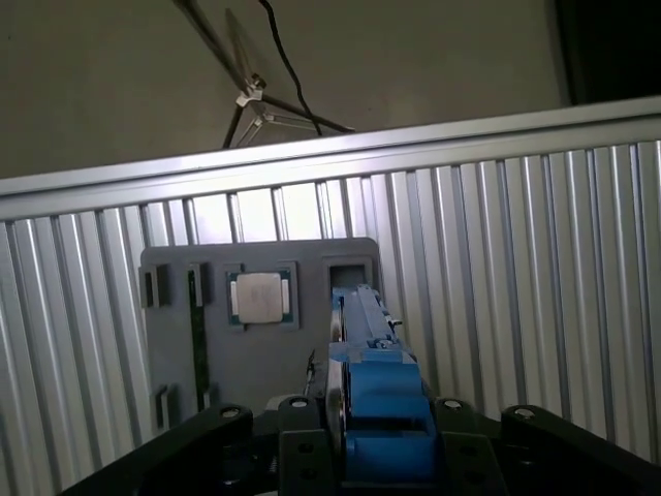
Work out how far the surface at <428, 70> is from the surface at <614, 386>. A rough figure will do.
about 0.98 m

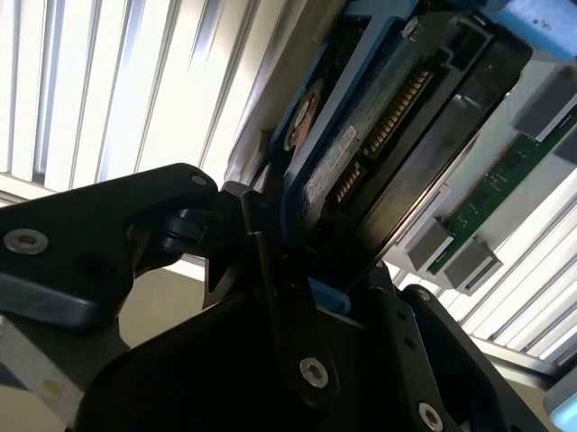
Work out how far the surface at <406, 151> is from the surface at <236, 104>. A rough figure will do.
about 0.15 m

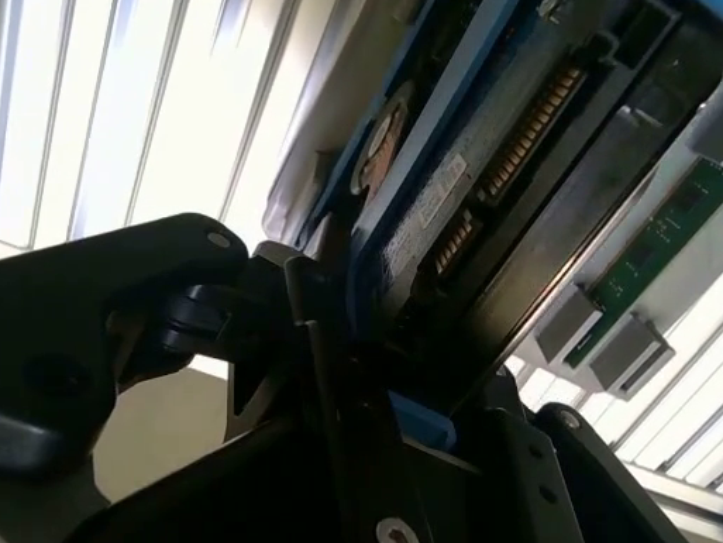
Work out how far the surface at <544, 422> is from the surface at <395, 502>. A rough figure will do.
about 0.06 m

